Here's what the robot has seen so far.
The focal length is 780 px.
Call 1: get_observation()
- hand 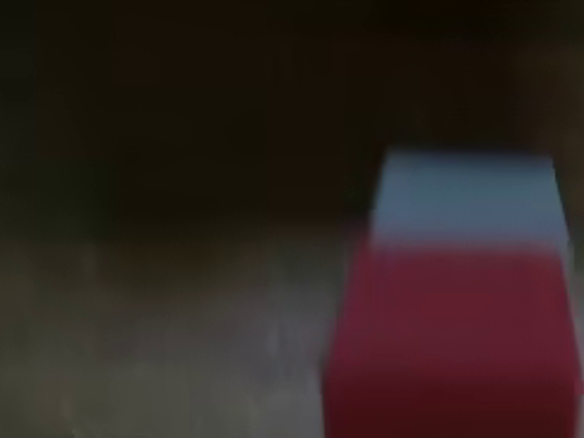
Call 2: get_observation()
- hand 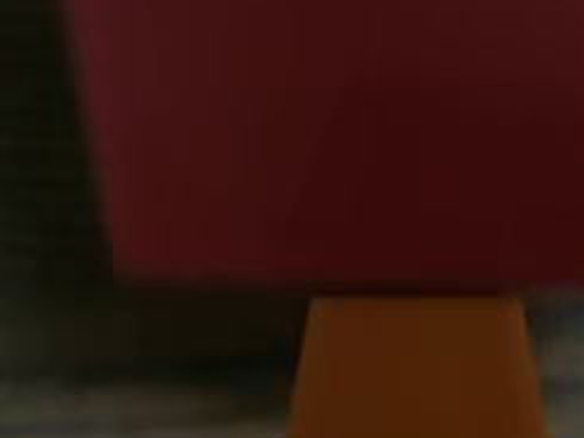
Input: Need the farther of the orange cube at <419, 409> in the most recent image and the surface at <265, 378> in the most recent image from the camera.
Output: The surface at <265, 378> in the most recent image.
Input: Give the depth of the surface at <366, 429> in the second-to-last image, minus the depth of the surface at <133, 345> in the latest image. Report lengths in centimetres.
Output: -3.3 centimetres.
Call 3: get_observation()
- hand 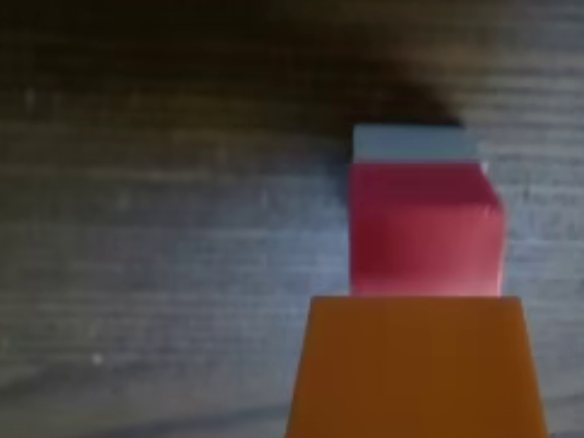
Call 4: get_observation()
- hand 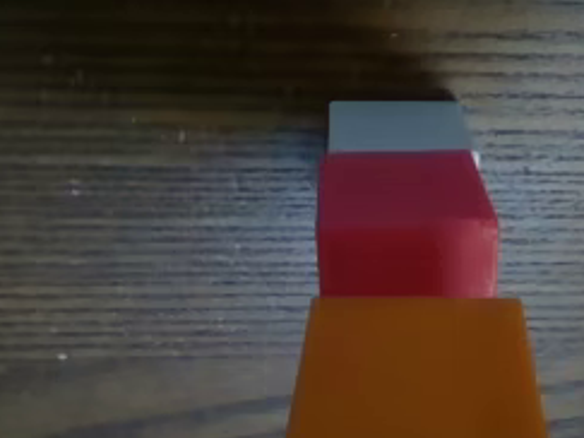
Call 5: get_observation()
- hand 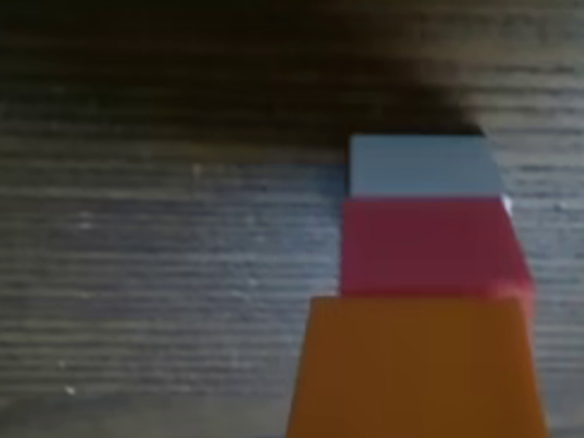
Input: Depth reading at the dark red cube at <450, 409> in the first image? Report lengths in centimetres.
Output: Approx. 7.4 centimetres.
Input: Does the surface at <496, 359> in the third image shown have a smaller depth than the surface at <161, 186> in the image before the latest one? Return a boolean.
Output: True
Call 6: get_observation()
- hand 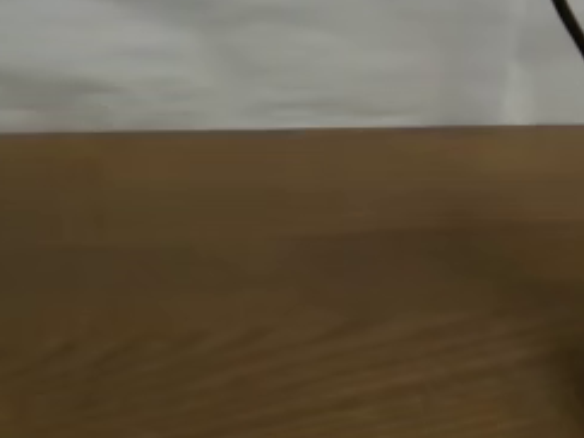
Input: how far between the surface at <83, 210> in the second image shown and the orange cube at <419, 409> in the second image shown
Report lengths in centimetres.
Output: Approx. 4.8 centimetres.
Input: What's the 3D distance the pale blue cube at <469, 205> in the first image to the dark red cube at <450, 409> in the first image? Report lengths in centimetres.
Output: Approx. 3.7 centimetres.
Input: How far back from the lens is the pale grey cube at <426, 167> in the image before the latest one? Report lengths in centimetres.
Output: Approx. 13.3 centimetres.
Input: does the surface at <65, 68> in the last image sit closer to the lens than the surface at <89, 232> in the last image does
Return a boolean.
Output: False
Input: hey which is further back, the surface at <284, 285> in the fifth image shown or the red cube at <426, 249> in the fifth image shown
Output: The surface at <284, 285> in the fifth image shown.
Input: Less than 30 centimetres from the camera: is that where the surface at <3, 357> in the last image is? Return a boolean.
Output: False
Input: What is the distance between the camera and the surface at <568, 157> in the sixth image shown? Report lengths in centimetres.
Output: Approx. 60.9 centimetres.
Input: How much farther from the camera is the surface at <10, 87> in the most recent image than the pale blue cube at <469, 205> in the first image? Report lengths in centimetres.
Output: 51.7 centimetres.
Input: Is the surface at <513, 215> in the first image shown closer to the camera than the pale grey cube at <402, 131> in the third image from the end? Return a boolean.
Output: True
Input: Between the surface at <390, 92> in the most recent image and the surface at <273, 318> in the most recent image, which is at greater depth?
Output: The surface at <390, 92> in the most recent image.
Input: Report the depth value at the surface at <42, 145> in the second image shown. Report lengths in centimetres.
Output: Approx. 9.7 centimetres.
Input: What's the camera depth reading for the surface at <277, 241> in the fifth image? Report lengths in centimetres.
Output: Approx. 15.7 centimetres.
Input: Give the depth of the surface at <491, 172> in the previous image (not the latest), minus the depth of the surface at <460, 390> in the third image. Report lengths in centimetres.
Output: 4.5 centimetres.
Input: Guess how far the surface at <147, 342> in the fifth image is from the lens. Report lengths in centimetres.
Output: Approx. 16.9 centimetres.
